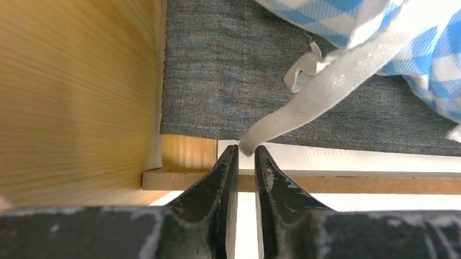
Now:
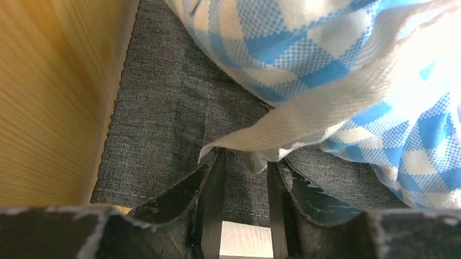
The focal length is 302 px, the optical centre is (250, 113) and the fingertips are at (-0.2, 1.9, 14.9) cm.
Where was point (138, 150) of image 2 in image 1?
[190, 89]
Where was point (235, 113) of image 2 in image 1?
[271, 47]
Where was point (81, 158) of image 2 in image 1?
[147, 101]
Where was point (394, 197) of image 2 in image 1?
[430, 114]
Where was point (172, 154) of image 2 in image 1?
[217, 90]
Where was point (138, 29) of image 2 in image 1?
out of view
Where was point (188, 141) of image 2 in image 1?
[231, 78]
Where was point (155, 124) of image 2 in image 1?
[201, 66]
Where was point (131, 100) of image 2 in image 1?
[177, 46]
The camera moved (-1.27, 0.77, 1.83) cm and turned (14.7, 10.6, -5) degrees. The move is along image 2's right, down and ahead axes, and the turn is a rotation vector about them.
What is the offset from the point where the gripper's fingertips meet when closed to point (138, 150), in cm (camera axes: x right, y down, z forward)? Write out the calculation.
Same point in image 1: (190, 89)
Lens distortion: small
With the camera's turn undone = (190, 89) rotated by (-14.7, -10.6, 5) degrees = (127, 160)
Disparity in x = 127 − 138 = -11 px
Pixels from centre = 127 − 250 = -123 px
Depth = (focal length × move right − pixels from centre × move ahead) ÷ disparity = (302 × (-1.27) − (-123) × 1.83) ÷ (-11) = (-383.54 − (-225.09)) ÷ (-11) = -158.45 ÷ (-11) = 14.4 cm
Right of the camera = (x − centre x) × depth ÷ focal length = (138 − 250) × 14.4 ÷ 302 = -5.3 cm
Down from the camera = (y − centre y) × depth ÷ focal length = (150 − 113) × 14.4 ÷ 302 = 1.8 cm
Offset = (right, down, depth) − fingertips = (-5.3, 1.8, 14.4) − (-0.2, 1.9, 14.9) = (-5.1, -0.1, -0.5) cm
Would the fingertips close on that exact spot? no
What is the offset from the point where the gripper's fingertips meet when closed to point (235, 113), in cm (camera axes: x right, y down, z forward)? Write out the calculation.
Same point in image 1: (271, 47)
Lens distortion: small
With the camera's turn undone = (271, 47) rotated by (-14.7, -10.6, 5) degrees = (217, 125)
Disparity in x = 217 − 235 = -18 px
Pixels from centre = 217 − 250 = -33 px
Depth = (focal length × move right − pixels from centre × move ahead) ÷ disparity = (302 × (-1.27) − (-33) × 1.83) ÷ (-18) = (-383.54 − (-60.39)) ÷ (-18) = -323.15 ÷ (-18) = 18.0 cm
Right of the camera = (x − centre x) × depth ÷ focal length = (235 − 250) × 18.0 ÷ 302 = -0.9 cm
Down from the camera = (y − centre y) × depth ÷ focal length = (113 − 113) × 18.0 ÷ 302 = 0.0 cm
Offset = (right, down, depth) − fingertips = (-0.9, 0.0, 18.0) − (-0.2, 1.9, 14.9) = (-0.7, -1.9, 3.1) cm
Would the fingertips close on that exact spot? no
